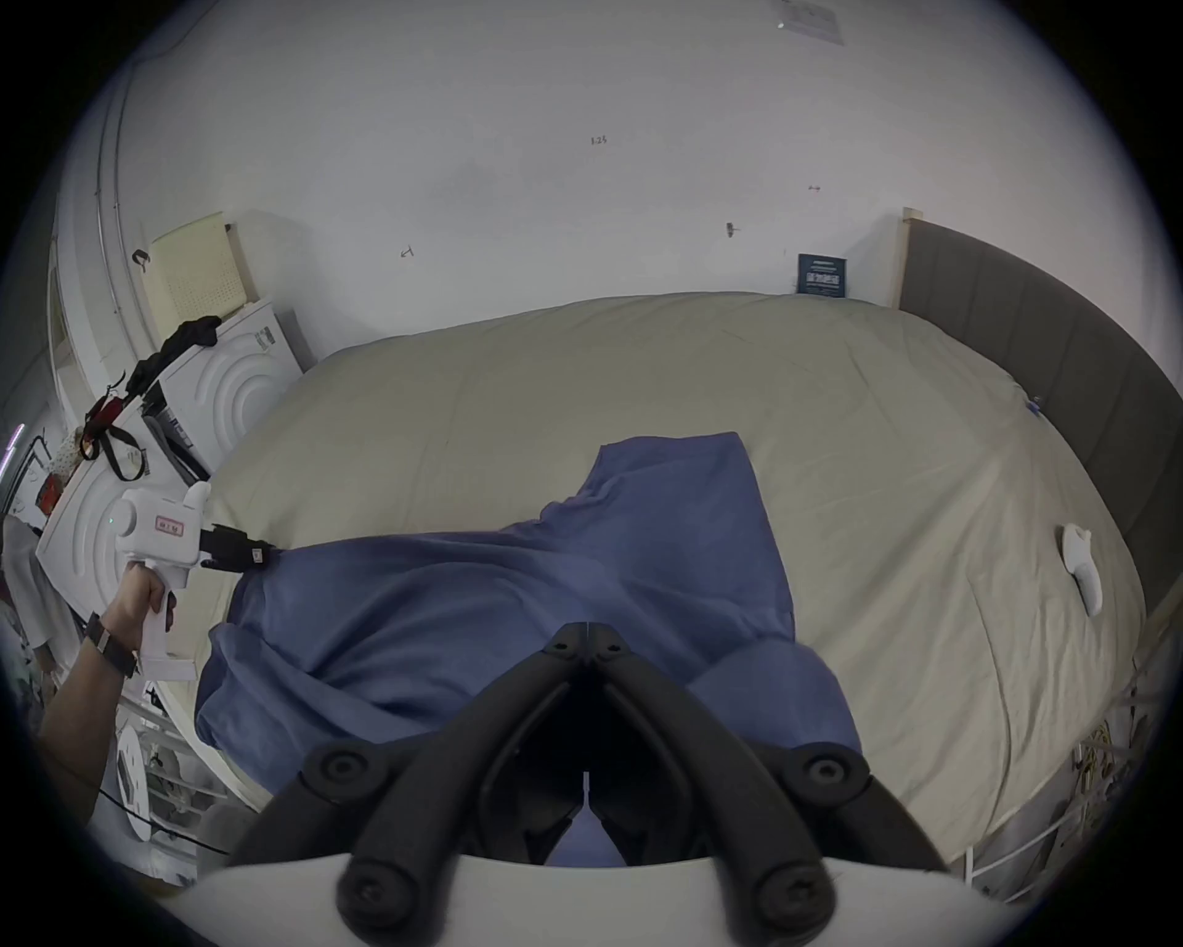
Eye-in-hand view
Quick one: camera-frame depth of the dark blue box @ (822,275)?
818 millimeters or so.
